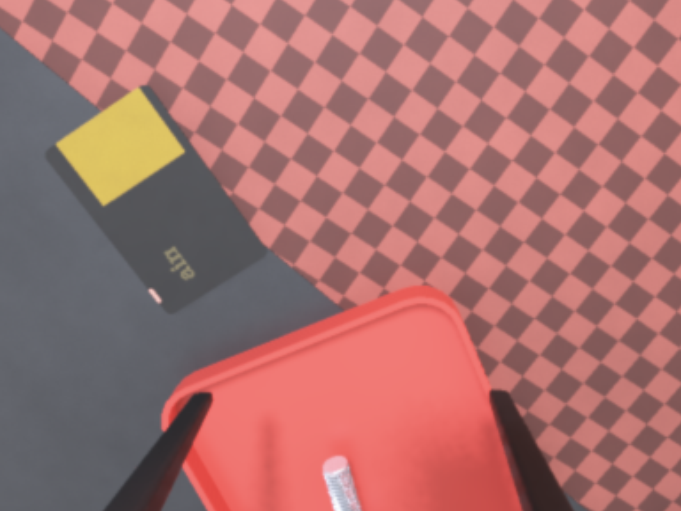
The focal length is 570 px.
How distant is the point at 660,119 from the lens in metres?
0.222

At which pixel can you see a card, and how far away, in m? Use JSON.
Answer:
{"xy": [156, 199], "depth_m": 0.246}

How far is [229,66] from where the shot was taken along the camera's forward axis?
0.228 m

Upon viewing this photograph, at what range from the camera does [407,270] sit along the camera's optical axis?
25.0 cm

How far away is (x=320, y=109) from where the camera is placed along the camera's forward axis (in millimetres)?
231

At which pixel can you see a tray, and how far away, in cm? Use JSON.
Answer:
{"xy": [396, 451], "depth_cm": 27.4}

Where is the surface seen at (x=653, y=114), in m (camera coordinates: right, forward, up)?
(0.131, 0.222, 0.059)

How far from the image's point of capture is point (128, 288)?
0.852ft

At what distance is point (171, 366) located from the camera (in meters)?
0.270

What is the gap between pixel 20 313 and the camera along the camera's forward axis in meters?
0.267

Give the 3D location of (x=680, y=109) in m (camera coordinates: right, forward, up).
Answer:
(0.142, 0.220, 0.061)

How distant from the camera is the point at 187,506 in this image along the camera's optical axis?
29.3cm
